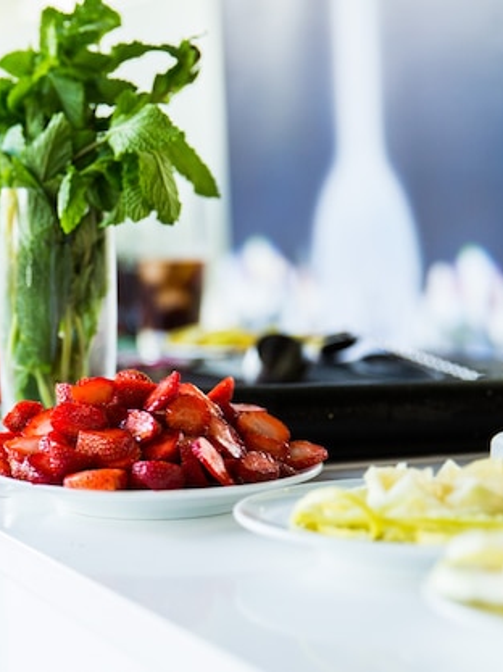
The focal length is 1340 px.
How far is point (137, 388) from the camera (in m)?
0.94
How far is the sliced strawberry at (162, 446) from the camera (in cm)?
89.4
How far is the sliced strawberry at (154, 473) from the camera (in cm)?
86.9
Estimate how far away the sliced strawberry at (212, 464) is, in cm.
88.1
